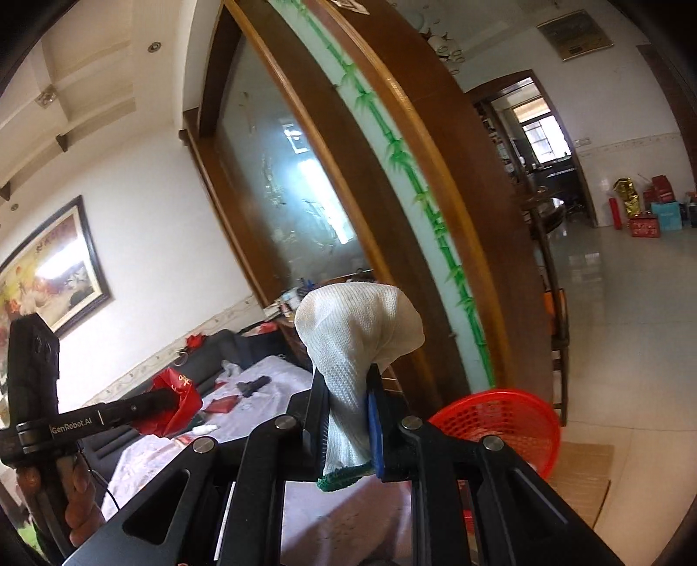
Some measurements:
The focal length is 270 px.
depth of the surface at (399,219): 25.2in.
Distance (the white knit glove at (357,330), the surface at (507,179)): 24.0in.
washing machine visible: No.
the surface at (389,445) z distance from camera: 3.0in.
